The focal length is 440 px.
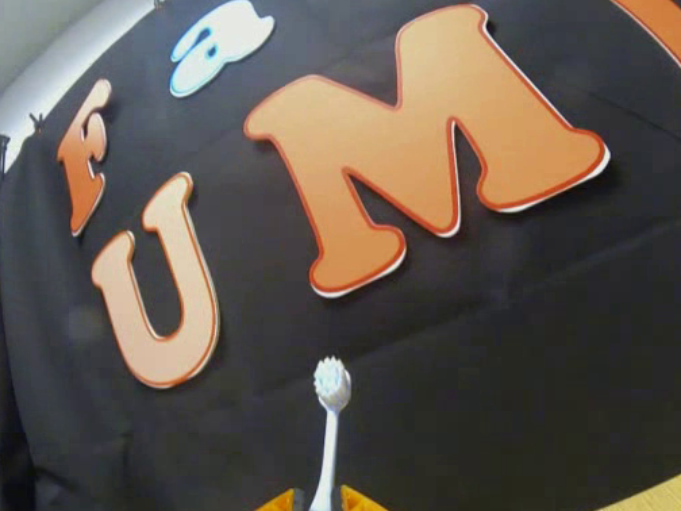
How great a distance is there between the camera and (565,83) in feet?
1.304

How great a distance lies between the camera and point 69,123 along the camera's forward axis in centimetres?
86.0

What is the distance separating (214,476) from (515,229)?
0.535 m

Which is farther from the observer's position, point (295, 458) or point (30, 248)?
point (30, 248)

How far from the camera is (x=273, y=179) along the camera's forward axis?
21.65 inches

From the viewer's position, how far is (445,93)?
0.455m

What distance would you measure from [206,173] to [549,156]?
461 mm

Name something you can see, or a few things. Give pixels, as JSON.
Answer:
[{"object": "toothbrush", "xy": [327, 454]}]

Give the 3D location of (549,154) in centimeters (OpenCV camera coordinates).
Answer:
(21.6, -12.3, 40.2)

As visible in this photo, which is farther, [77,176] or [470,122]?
[77,176]

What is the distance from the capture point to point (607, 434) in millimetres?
339

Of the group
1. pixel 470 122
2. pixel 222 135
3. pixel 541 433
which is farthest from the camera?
pixel 222 135

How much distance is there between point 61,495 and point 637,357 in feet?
3.359

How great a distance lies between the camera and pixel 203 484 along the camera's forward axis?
1.730 ft

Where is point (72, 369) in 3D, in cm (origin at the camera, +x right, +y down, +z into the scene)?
(-52.3, 23.9, 69.9)

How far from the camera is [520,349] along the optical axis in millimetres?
397

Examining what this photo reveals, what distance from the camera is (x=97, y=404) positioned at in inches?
25.84

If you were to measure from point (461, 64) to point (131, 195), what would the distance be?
0.574 m
